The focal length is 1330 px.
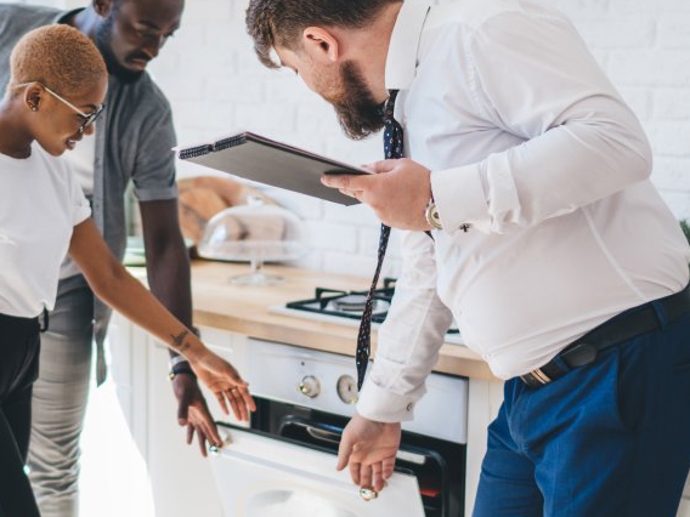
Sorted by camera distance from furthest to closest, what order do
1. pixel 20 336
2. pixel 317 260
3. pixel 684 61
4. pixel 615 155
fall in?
pixel 317 260
pixel 684 61
pixel 20 336
pixel 615 155

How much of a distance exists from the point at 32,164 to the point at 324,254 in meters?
1.25

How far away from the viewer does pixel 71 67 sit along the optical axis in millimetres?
2168

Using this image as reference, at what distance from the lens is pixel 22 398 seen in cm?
241

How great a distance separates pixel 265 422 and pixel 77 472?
1.57ft

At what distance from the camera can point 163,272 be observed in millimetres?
2719

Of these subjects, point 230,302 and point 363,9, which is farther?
point 230,302

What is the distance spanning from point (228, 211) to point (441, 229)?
1677mm

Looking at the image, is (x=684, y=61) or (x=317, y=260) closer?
(x=684, y=61)

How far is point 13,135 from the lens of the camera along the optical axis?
2237mm

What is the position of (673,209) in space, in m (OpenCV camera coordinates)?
(0.68, -0.10, 2.81)

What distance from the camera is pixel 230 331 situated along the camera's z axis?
278cm

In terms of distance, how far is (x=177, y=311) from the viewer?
271 centimetres

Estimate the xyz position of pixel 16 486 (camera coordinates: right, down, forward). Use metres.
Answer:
(-0.56, 0.39, 2.25)

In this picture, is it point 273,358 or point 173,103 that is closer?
point 273,358

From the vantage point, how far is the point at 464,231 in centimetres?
176

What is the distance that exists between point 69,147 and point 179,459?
0.91m

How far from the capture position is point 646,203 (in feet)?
5.89

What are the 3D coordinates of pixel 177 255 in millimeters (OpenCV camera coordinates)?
(-342, -6, 2718)

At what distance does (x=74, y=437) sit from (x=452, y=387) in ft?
3.08

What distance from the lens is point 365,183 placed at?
1.73 metres

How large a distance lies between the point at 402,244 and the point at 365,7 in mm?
427

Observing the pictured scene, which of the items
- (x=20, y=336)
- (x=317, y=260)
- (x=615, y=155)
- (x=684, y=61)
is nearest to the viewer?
(x=615, y=155)
